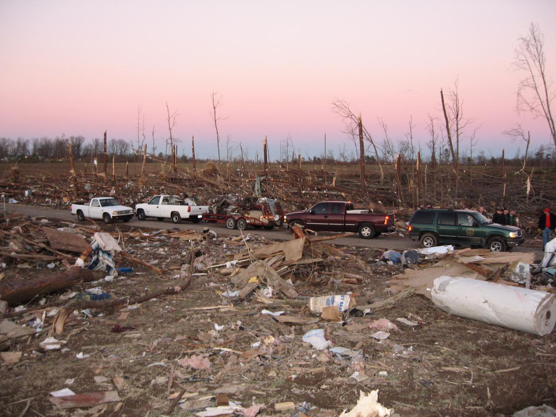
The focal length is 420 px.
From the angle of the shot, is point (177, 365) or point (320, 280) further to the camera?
point (320, 280)

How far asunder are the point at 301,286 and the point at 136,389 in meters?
5.51

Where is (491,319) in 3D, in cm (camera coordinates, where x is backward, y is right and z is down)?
(-687, 350, 182)

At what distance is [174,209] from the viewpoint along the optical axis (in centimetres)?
2464

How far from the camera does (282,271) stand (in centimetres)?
1023

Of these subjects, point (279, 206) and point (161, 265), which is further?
point (279, 206)

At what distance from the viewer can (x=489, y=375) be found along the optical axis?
526 centimetres

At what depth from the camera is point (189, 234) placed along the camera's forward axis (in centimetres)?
1784

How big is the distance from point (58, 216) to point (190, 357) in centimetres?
2480

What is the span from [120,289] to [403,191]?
1008 inches

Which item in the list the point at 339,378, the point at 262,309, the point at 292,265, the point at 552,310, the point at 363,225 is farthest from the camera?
the point at 363,225

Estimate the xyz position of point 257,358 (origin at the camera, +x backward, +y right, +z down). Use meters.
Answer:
(-5.86, -0.28, 2.09)

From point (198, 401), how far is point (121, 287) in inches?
240

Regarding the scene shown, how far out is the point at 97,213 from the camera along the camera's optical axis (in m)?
24.1

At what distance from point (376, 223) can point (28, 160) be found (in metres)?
72.3

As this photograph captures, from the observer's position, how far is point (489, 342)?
641cm

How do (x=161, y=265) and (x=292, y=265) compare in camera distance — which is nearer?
(x=292, y=265)

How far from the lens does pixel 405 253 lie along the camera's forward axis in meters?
12.5

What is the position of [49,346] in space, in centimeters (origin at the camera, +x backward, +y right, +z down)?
(-641, -349, 212)

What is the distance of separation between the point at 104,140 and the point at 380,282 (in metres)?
32.9

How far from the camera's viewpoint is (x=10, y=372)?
18.1 ft

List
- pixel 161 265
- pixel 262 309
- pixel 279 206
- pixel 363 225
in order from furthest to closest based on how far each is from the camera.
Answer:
pixel 279 206
pixel 363 225
pixel 161 265
pixel 262 309

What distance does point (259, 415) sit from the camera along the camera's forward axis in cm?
439
